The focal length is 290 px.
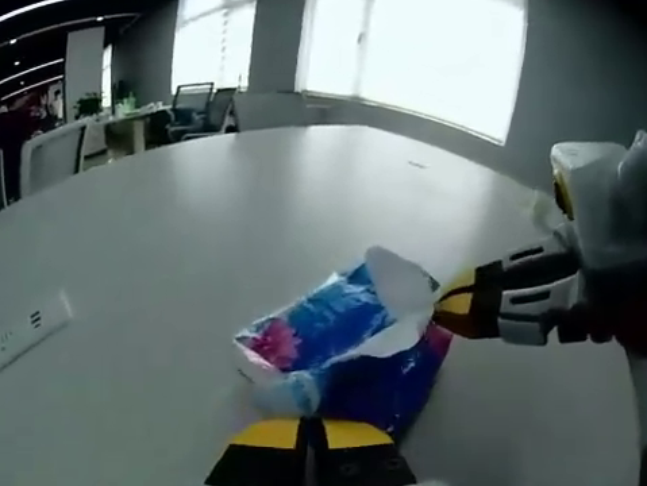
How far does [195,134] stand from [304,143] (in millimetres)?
1813

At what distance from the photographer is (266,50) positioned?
2.38m

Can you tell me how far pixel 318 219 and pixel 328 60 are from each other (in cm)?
239.0

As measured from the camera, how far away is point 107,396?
0.438ft

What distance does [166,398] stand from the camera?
0.478 ft

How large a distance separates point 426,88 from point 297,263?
2.05 metres

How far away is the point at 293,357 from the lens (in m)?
0.13

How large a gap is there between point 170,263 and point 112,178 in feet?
1.37

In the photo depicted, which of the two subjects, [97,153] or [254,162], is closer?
[254,162]

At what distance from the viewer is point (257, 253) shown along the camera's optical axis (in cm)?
30.0

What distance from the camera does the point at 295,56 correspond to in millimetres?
2239

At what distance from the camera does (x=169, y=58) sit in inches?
126.10

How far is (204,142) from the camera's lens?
31.02 inches

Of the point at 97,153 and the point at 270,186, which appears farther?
the point at 97,153

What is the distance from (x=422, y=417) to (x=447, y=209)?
426 millimetres

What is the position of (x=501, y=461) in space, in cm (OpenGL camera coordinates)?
(12.3, -14.2, -12.3)

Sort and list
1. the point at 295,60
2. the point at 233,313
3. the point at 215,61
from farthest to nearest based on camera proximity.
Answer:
1. the point at 215,61
2. the point at 295,60
3. the point at 233,313

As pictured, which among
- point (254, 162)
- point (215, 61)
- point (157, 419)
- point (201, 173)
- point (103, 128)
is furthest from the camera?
point (103, 128)

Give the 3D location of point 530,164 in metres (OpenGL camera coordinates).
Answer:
(1.329, 0.566, -1.462)

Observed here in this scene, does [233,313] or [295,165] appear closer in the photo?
[233,313]

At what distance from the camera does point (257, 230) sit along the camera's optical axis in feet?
1.13

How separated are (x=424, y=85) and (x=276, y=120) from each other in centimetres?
124.8

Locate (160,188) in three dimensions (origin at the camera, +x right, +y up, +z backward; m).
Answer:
(-0.288, 0.106, -0.447)
